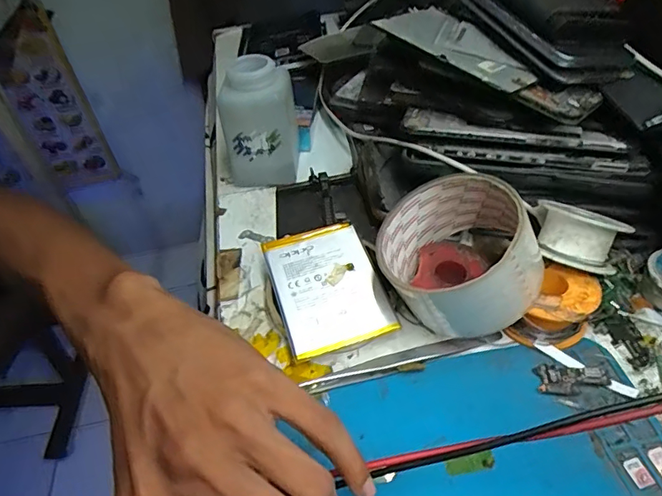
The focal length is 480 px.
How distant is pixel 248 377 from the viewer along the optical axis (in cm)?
19.1

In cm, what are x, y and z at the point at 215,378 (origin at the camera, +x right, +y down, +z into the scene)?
(-4.6, 5.2, 18.9)

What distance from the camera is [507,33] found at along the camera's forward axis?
12.98 inches

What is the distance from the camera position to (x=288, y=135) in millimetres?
366

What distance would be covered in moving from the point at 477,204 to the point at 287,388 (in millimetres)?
167

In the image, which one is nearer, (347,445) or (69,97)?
(347,445)

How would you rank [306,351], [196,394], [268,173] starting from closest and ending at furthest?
[196,394], [306,351], [268,173]

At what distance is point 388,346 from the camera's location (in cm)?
28.4

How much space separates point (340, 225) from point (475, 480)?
0.169m

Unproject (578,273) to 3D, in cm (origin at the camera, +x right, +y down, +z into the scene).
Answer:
(14.4, 1.5, 27.7)

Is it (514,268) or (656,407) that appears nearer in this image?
(656,407)

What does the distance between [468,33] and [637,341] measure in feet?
0.783

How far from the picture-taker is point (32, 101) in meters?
1.338

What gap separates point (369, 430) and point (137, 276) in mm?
141

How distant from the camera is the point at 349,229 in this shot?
0.315 m

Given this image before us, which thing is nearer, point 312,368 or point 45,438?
point 312,368

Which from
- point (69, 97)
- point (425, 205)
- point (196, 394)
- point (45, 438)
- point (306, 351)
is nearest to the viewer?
point (196, 394)

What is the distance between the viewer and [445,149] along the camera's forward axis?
0.329m

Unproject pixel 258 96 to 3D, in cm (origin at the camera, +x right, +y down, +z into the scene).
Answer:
(-5.3, -11.2, 35.2)

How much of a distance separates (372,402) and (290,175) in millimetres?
212

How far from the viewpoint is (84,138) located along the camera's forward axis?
56.22 inches

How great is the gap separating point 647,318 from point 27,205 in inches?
16.23

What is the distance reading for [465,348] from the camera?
27.8 centimetres
